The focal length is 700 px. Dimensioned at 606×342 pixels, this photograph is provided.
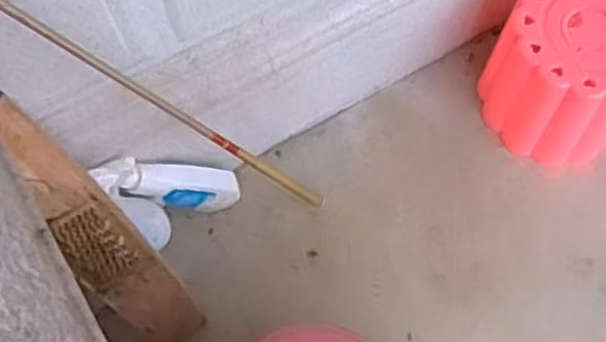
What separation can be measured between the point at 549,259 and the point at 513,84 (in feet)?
0.939

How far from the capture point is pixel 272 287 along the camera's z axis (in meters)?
1.118

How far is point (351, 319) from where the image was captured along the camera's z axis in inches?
42.57

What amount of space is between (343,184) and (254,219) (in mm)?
154

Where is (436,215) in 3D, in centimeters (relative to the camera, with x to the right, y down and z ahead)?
(21.9, 7.2, 112.6)

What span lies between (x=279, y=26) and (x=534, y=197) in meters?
0.530

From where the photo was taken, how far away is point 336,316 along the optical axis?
1.089 meters

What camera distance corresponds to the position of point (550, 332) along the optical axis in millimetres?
1041

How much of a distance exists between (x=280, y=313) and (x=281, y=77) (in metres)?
0.370

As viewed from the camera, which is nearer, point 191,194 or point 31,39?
point 31,39

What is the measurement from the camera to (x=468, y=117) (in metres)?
1.190

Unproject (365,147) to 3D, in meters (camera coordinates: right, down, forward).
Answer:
(0.106, -0.039, 1.175)

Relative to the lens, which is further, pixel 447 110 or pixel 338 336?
pixel 447 110

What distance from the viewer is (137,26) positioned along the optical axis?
771mm

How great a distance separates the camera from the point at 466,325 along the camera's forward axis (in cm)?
105.5

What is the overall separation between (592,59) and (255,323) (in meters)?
0.643

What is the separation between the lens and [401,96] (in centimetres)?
120.6

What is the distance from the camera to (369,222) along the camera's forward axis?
1131 millimetres

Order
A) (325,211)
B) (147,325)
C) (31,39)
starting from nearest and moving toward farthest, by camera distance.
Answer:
(31,39), (147,325), (325,211)

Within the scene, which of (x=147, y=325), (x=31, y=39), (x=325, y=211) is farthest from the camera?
(x=325, y=211)

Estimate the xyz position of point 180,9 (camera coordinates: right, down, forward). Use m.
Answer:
(-0.131, -0.175, 0.783)

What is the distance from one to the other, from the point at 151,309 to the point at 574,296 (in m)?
0.632

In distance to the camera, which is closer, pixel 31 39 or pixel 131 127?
pixel 31 39
